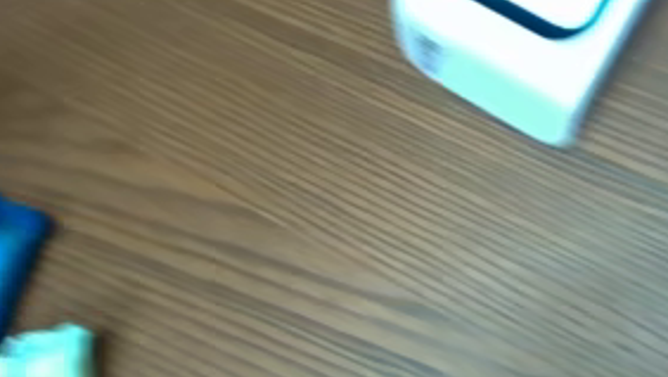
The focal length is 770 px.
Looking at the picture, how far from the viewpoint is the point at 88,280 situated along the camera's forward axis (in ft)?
1.329

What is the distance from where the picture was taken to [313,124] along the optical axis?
0.387 metres

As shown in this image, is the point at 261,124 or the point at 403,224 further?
the point at 261,124

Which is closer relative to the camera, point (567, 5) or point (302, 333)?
point (567, 5)

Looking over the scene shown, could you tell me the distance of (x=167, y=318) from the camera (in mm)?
388

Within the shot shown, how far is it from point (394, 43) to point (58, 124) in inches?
7.47

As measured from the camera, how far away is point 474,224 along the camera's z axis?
1.158 ft

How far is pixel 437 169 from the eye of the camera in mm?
364

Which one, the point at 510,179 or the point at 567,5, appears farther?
the point at 510,179

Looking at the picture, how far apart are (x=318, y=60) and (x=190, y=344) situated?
0.156m

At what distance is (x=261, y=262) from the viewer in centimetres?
37.9

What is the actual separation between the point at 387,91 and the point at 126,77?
14.4 centimetres

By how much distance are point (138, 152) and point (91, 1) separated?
94mm

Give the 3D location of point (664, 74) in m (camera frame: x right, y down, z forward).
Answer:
(0.147, -0.050, 0.343)

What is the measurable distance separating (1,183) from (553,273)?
0.986 feet

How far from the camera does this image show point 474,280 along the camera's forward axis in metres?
0.347

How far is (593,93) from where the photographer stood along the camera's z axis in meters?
0.315

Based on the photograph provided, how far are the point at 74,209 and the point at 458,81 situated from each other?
0.701ft

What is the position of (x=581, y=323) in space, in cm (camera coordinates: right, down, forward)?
(10.9, 5.9, 32.9)

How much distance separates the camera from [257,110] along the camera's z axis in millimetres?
397

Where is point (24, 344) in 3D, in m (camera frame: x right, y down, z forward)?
(-0.149, 0.076, 0.368)

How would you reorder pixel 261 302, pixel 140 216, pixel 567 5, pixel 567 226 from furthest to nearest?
1. pixel 140 216
2. pixel 261 302
3. pixel 567 226
4. pixel 567 5

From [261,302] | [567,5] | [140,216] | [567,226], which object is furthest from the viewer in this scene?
[140,216]
